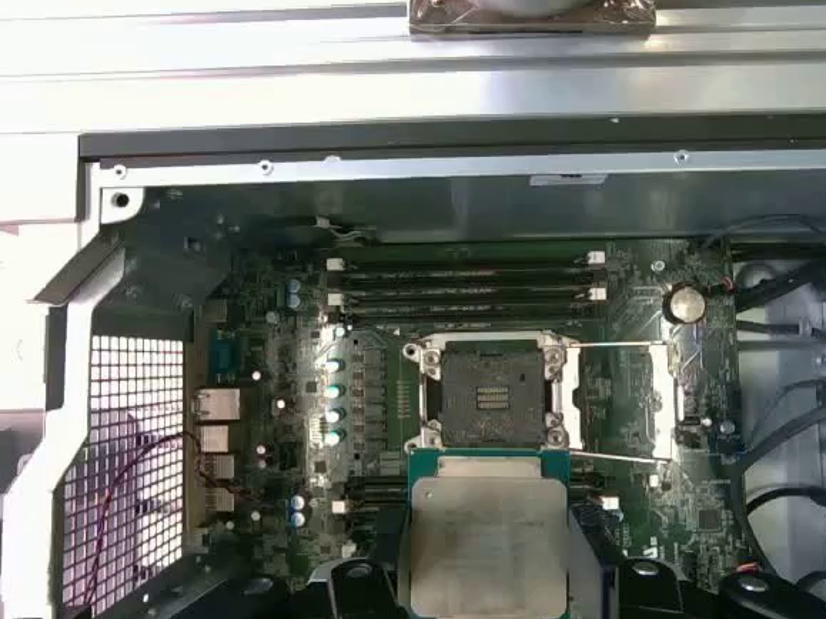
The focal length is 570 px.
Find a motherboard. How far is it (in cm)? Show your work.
Pixel: (347, 358)
Opposite edges: (196, 414), (738, 414)
Apparent span = 738 − 196 = 542 px
Real span ≈ 30.3 cm
Distance = focal length × real span / apparent span = 570 × 30.3 / 542 = 31.9 cm
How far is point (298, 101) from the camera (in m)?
0.364
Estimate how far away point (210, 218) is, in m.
0.261
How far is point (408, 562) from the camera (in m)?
0.154
